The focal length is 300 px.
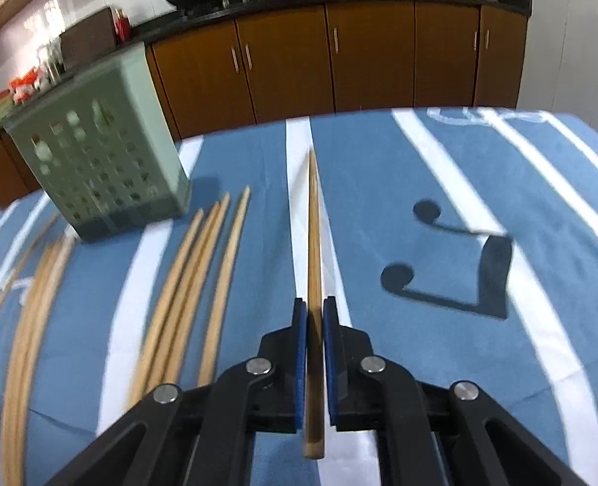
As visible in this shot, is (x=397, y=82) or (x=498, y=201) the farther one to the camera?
(x=397, y=82)

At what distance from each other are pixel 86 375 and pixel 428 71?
1.600 meters

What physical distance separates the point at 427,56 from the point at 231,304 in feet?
4.873

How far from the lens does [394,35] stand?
1070mm

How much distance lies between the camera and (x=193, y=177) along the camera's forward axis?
289mm

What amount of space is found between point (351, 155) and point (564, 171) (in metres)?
0.246

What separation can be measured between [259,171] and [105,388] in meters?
0.225

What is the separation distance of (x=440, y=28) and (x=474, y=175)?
132.9 cm

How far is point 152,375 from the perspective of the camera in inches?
5.85

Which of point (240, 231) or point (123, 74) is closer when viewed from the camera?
point (123, 74)

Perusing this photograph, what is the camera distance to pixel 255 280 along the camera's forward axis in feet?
0.633

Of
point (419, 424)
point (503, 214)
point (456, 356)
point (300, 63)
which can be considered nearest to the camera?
point (419, 424)

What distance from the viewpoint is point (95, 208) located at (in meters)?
0.225

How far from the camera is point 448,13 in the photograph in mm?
972

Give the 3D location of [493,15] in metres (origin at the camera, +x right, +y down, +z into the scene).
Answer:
(0.962, -1.144, 0.948)

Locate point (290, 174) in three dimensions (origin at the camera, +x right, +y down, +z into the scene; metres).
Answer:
(-0.008, -0.062, 0.268)

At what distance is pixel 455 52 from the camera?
1.121 m

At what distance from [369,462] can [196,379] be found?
100 millimetres

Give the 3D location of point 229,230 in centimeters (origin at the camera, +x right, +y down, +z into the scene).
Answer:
(-5.4, -0.9, 22.9)

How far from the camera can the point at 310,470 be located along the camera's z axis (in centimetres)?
11.1

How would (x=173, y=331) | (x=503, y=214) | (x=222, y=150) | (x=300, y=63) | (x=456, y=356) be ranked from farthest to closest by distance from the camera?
1. (x=300, y=63)
2. (x=222, y=150)
3. (x=503, y=214)
4. (x=173, y=331)
5. (x=456, y=356)

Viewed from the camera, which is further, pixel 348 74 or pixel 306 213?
pixel 348 74

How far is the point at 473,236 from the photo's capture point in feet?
0.625
